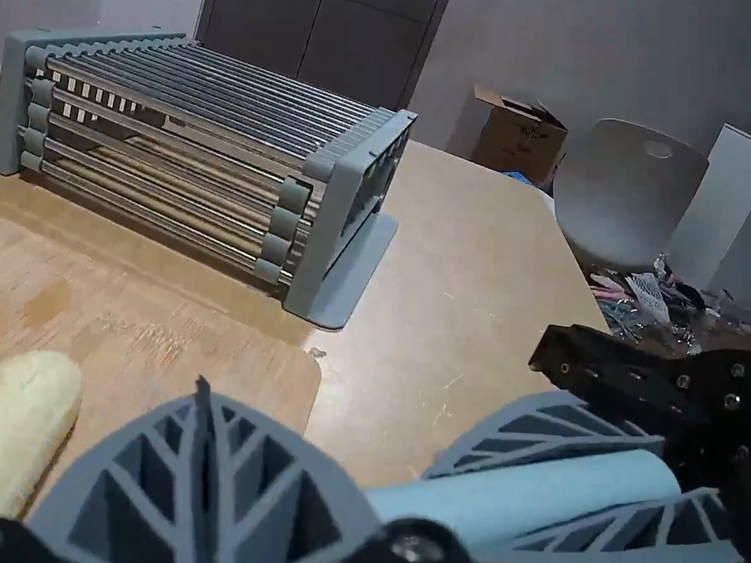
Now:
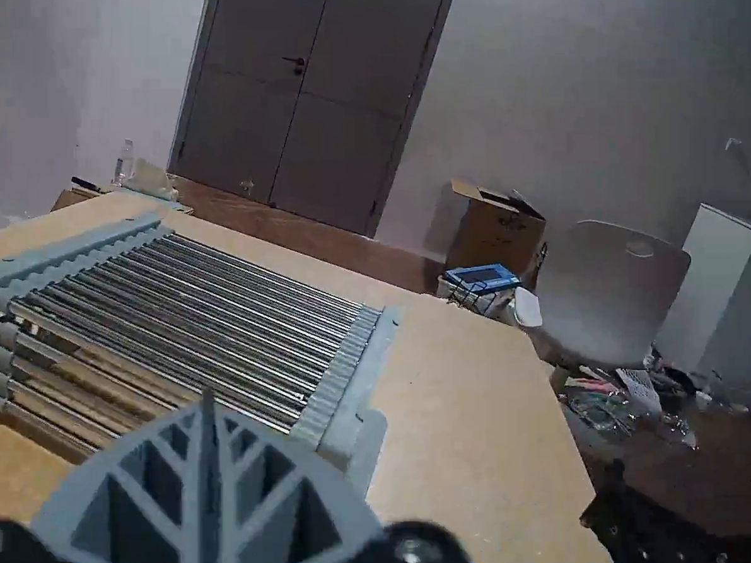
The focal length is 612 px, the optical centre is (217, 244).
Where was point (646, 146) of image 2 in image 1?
[673, 62]
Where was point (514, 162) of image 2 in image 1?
[539, 72]
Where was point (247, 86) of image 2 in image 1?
out of view
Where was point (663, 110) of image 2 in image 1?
[692, 25]
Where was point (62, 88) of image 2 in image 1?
out of view
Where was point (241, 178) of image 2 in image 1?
hidden
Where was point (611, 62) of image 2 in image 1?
out of view
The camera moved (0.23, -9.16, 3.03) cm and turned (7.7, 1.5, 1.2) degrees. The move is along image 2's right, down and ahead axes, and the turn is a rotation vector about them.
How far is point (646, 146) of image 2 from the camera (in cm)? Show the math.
Same point in image 1: (673, 62)
Lens distortion: too large to triangulate
Depth by eye ≈ 355.4 cm
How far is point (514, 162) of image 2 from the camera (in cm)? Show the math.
Same point in image 1: (539, 72)
Lens distortion: too large to triangulate
Depth by eye ≈ 381.9 cm
